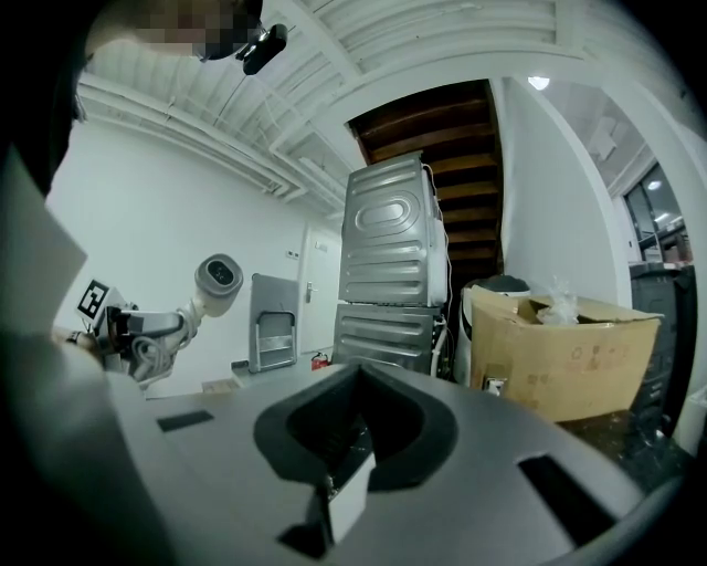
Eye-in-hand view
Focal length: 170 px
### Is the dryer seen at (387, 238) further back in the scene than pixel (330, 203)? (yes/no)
No

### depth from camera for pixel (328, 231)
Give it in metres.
2.974 metres

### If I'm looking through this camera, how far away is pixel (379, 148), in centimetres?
142.4 centimetres

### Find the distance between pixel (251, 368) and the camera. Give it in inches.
59.9 inches

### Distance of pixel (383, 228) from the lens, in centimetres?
80.9 centimetres

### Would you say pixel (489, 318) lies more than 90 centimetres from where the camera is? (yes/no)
No

